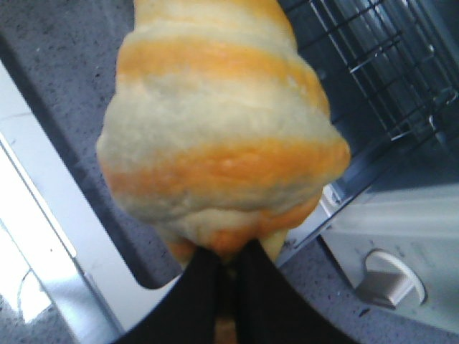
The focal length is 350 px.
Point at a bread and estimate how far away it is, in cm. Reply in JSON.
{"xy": [220, 148], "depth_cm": 9.7}
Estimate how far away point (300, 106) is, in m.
0.112
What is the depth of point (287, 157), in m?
0.104
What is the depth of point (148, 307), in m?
0.196
